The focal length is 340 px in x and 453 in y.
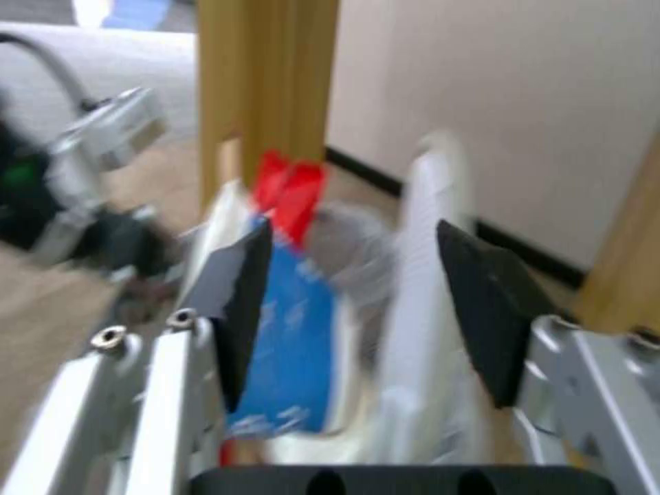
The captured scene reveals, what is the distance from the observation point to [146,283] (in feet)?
0.841

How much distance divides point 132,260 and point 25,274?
69.2 centimetres

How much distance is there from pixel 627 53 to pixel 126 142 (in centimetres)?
107.2

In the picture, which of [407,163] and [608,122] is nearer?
[608,122]

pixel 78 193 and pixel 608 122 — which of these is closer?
pixel 78 193

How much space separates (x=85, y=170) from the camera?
0.212 m

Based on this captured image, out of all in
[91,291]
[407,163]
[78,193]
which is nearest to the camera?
[78,193]

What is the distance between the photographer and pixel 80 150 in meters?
0.209

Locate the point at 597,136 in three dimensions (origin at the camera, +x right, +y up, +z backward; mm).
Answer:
(702, 219, -873)

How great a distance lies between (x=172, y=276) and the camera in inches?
10.75

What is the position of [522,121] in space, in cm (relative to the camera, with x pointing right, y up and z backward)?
(56.1, 27.8, -97.6)

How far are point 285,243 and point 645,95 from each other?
3.212 ft

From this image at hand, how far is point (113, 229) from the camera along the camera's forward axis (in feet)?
0.759

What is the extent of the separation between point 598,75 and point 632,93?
7.9 cm

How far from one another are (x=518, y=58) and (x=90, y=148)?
1.064 meters

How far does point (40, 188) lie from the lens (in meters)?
0.199

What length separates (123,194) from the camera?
3.213 ft

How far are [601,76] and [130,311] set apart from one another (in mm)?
1085

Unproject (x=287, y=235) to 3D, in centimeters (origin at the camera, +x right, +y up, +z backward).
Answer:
(-4.0, 0.8, -30.9)

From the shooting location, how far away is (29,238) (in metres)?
0.209

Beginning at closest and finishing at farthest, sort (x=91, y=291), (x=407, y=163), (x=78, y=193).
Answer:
(x=78, y=193)
(x=91, y=291)
(x=407, y=163)

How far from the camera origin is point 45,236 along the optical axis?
0.211 metres
